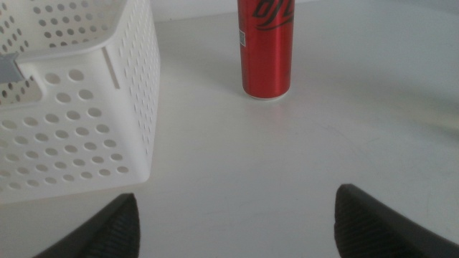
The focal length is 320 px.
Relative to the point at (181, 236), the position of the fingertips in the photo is higher.
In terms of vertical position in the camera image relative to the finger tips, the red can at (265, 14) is further up.
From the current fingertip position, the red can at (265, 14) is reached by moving 3 cm right, 6 cm up and 21 cm forward.
